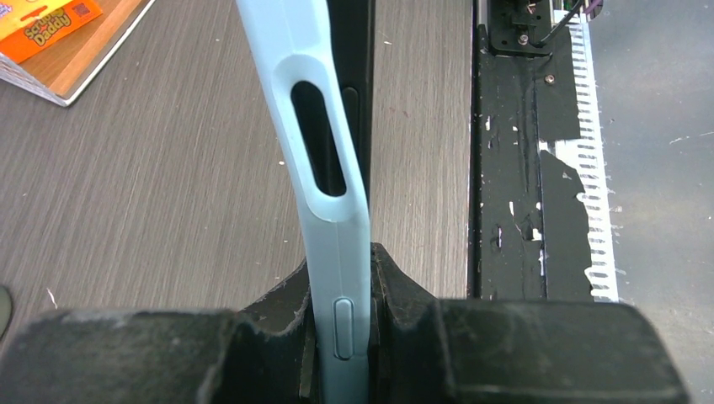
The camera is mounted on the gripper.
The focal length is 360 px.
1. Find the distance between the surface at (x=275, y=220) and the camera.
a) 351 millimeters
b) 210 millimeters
a
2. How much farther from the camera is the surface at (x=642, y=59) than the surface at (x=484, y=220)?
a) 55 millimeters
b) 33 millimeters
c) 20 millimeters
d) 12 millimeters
a
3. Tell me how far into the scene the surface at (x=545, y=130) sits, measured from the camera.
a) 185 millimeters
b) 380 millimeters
b
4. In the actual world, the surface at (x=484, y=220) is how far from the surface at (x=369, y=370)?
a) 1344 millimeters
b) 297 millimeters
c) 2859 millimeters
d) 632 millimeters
b
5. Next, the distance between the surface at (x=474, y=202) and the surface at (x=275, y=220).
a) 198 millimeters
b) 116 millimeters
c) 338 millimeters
a
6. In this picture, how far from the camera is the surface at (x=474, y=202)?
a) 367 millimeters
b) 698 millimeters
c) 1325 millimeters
a
